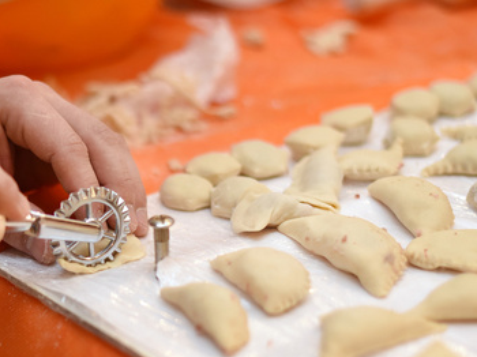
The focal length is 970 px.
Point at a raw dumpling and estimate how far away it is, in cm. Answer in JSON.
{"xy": [352, 248], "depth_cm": 56.7}
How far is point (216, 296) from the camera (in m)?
0.53
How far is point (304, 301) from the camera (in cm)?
55.0
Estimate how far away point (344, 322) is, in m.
0.51
